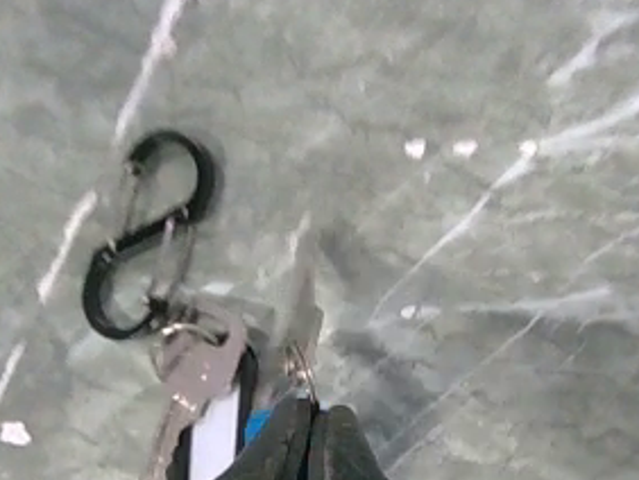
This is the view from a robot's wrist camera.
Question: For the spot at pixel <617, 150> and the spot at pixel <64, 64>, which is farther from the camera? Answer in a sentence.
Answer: The spot at pixel <64, 64> is deeper.

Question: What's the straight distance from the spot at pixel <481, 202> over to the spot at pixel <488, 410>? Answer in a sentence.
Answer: My estimate is 4.4 centimeters.

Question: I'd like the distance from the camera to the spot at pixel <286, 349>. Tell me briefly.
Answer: Around 20.1 centimeters.

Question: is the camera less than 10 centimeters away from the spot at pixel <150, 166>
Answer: no

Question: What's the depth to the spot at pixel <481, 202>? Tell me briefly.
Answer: Estimated at 19.0 centimeters.

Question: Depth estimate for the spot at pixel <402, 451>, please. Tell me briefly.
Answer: Around 18.9 centimeters.

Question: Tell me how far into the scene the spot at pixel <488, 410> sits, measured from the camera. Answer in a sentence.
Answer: The spot at pixel <488, 410> sits about 18.4 centimeters away.

